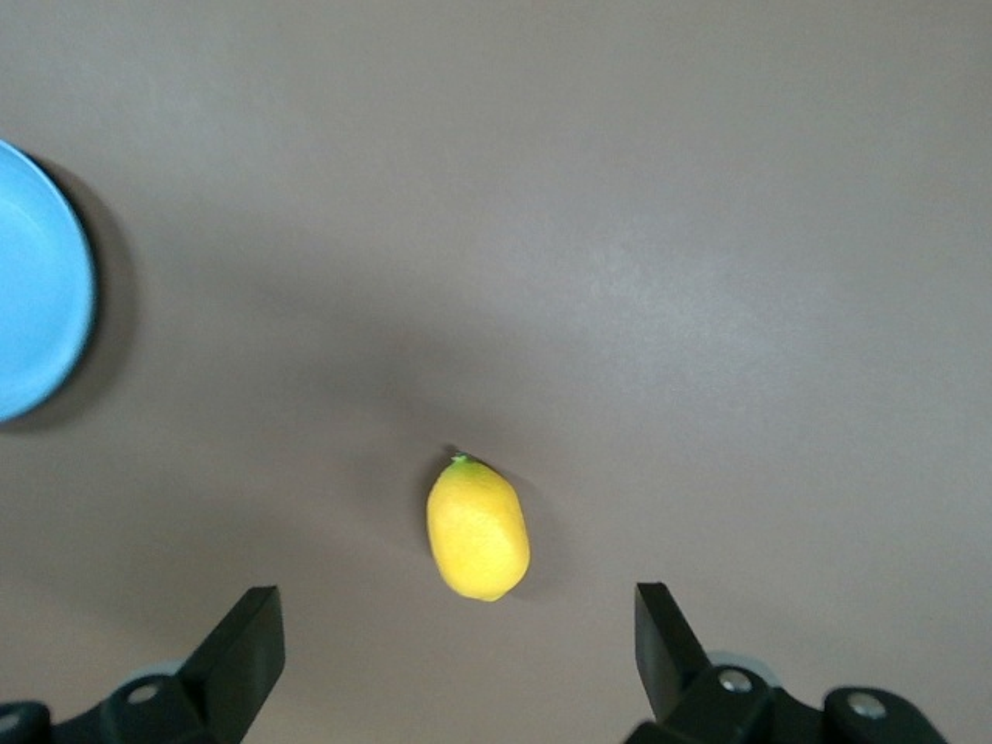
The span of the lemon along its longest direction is 92 mm.
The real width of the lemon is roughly 58 mm.
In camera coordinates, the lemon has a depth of 356 mm.
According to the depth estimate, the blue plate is 396 mm from the camera.
